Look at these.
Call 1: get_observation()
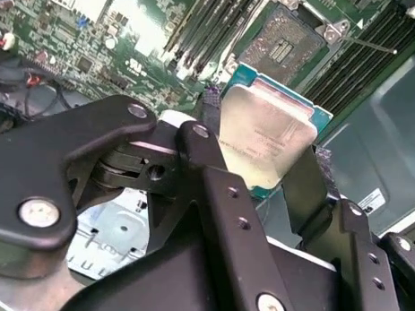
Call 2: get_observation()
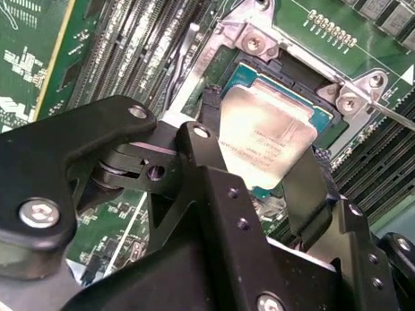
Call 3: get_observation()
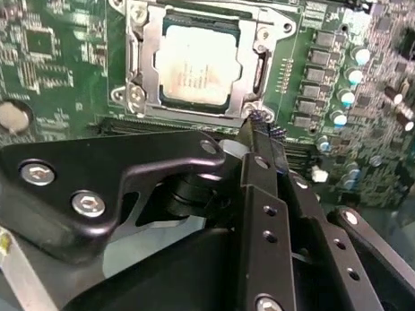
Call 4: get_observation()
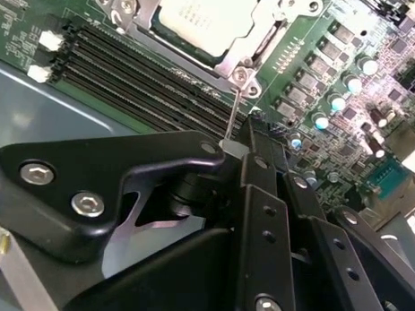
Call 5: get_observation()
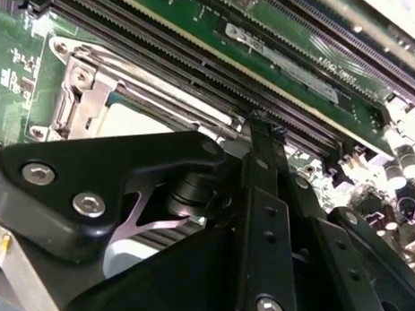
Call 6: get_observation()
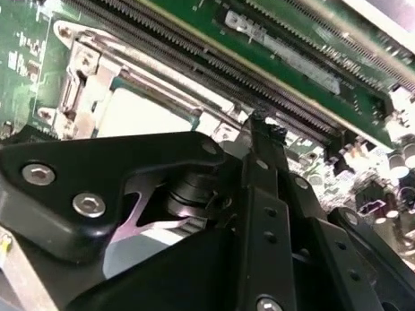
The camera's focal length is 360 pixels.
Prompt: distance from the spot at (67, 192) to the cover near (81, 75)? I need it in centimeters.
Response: About 10.3 centimetres.

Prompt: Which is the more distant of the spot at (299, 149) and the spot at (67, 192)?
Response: The spot at (299, 149).

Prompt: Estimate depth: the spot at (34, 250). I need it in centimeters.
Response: About 7.2 centimetres.

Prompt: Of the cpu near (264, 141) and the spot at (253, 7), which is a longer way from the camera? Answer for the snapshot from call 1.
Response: The spot at (253, 7).

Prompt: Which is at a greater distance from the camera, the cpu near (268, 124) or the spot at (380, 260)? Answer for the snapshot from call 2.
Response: The cpu near (268, 124).

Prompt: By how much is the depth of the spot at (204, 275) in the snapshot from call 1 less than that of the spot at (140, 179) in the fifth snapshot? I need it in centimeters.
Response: 2.3 centimetres.

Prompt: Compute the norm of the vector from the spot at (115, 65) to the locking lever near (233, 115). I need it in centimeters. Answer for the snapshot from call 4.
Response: About 7.3 centimetres.

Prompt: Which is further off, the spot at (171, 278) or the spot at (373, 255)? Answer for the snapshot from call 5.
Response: The spot at (373, 255).

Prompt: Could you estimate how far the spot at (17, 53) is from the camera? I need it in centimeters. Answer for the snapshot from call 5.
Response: About 15.8 centimetres.

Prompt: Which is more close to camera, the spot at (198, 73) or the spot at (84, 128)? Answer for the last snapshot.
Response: The spot at (198, 73).

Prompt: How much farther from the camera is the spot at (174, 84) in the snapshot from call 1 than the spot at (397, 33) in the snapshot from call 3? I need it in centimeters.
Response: 13.2 centimetres.

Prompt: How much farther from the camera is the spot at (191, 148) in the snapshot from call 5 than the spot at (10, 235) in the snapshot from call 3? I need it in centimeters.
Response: 3.7 centimetres.

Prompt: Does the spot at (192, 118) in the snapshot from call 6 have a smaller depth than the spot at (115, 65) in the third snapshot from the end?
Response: Yes.

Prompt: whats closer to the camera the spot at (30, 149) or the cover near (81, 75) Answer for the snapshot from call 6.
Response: The spot at (30, 149).

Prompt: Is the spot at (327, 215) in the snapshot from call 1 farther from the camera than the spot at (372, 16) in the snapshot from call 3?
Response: No.

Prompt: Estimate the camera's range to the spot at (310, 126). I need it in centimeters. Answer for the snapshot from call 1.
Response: About 14.3 centimetres.

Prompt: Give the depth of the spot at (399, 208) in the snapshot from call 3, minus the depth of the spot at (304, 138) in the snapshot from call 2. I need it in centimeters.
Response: 11.1 centimetres.

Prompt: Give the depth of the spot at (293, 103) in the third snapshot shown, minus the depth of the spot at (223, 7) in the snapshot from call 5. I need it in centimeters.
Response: 9.7 centimetres.

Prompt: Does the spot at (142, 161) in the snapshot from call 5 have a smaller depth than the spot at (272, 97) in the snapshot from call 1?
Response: Yes.

